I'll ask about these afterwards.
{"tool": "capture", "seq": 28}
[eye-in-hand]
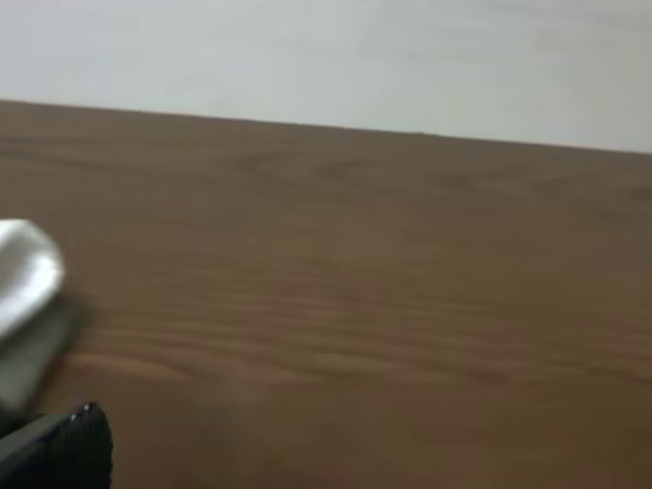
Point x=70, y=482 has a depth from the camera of 3.5in.
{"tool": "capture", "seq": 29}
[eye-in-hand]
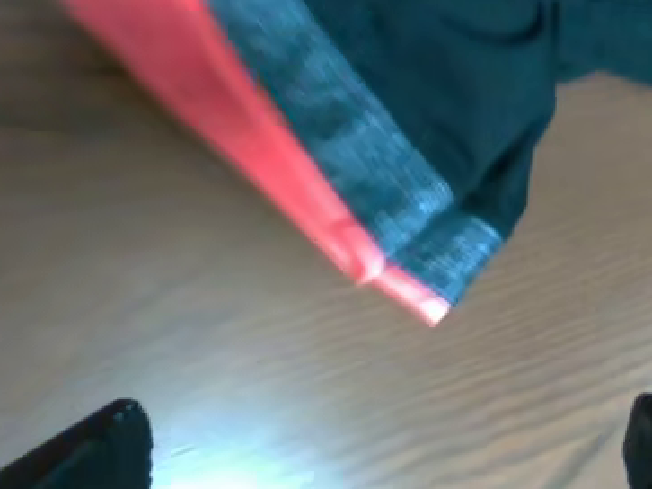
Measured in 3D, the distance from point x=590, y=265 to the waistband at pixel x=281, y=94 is 6.7in.
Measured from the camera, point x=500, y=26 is 10.4in away.
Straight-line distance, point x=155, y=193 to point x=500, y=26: 6.8in.
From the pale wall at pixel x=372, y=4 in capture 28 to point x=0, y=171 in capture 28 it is 13.7in.
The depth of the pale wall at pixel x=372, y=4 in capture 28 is 21.3in.
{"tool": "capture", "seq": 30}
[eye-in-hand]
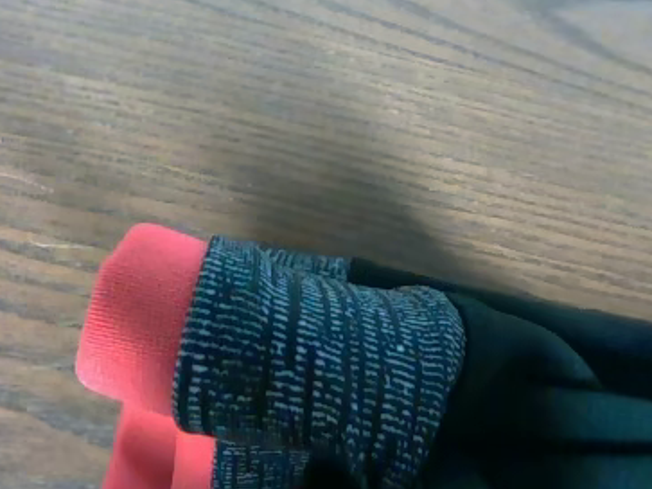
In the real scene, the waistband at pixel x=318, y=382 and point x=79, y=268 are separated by 5.6in, point to point.
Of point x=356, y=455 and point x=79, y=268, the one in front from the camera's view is point x=356, y=455.
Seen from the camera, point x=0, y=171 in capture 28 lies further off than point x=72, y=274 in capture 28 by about 3.7in.
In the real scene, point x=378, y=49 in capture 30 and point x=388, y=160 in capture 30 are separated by 2.4in, point to point.
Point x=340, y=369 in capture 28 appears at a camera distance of 13.1in.
